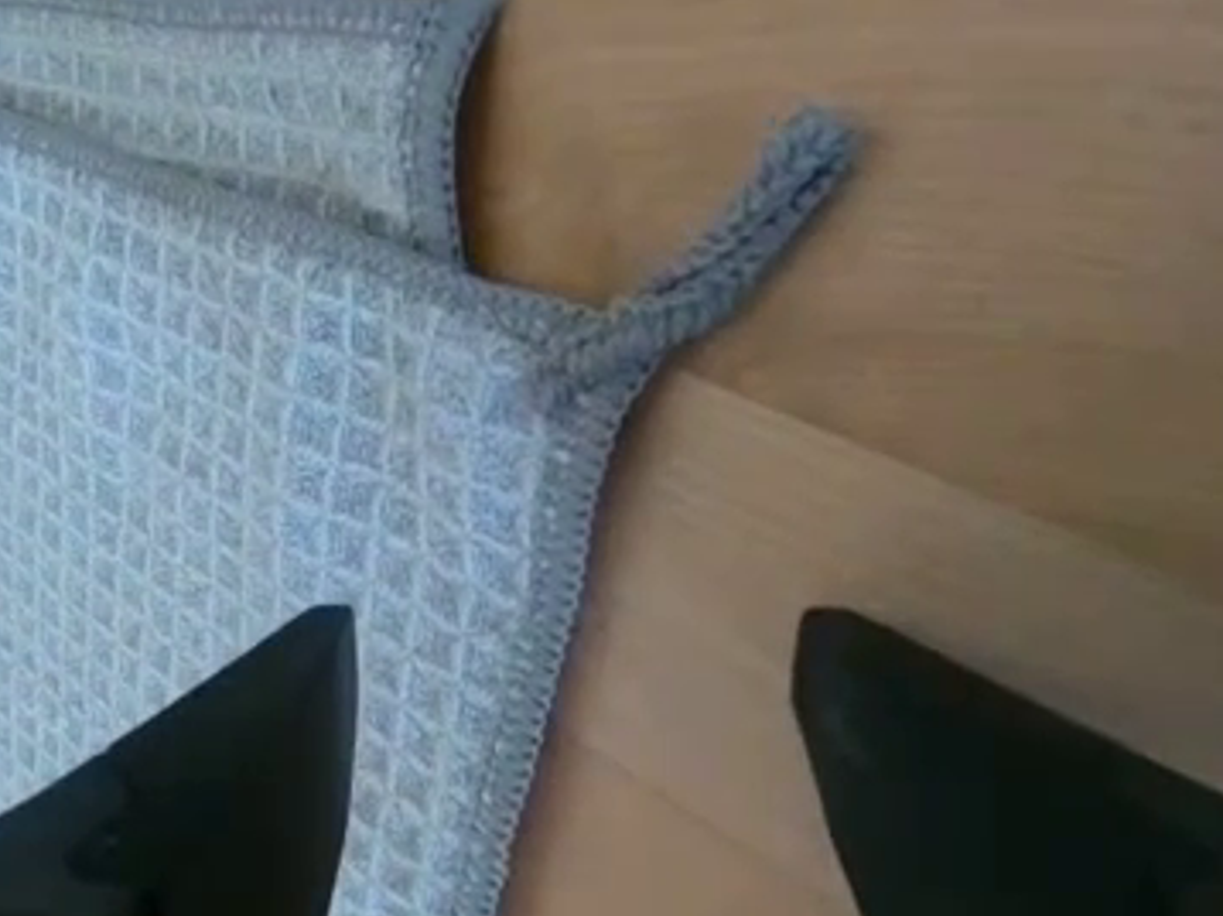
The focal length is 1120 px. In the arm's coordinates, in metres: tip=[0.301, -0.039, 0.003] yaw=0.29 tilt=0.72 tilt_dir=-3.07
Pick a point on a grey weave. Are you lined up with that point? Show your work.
Grey weave: at (49, 401)
Going straight down, the gripper lands at: (694, 614)
Offset right in the image: about -0.112 m
Offset up in the image: about 0.014 m
Image right, in the arm's axes = (cos(yaw), sin(yaw)) = (cos(0.29), sin(0.29)) = (0.958, 0.286)
Image up, in the arm's axes = (-sin(yaw), cos(yaw)) = (-0.286, 0.958)
Move = offset right * image right + offset up * image up = -0.112 * (0.958, 0.286) + 0.014 * (-0.286, 0.958) = (-0.111, -0.019) m
New position = tip + move = (0.301, -0.039) + (-0.111, -0.019) = (0.190, -0.058) m
Distance to move = sqrt((-0.111)^2 + (-0.019)^2) = 0.113 m
Lined up (within 0.02 m)? 0.113 >= 0.02, so no
